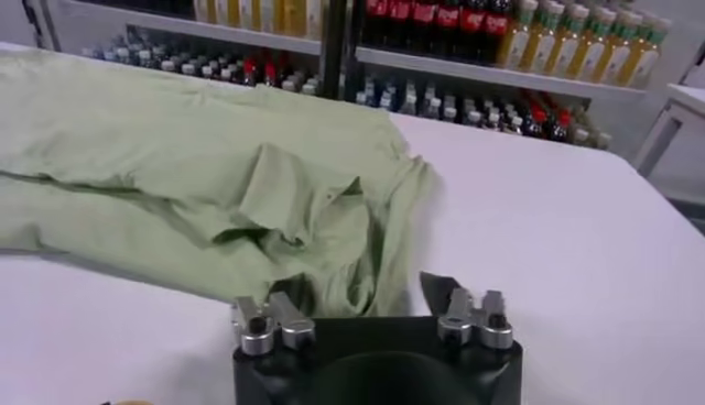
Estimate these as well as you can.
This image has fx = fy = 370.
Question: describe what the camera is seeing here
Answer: A black gripper is over a white table with a crumpled light green cloth on it, and shelves of bottled drinks are in the background.

Question: Please tell me the depth of the spot at pixel column 660, row 266 as seen from the camera. [inches] Digits only.
Answer: 11.4

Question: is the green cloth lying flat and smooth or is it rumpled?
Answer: It's rumpled, with a bunched-up part near the gripper.

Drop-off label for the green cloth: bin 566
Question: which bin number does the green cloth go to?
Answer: Bin 566

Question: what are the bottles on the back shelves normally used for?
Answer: They're for holding drinks.

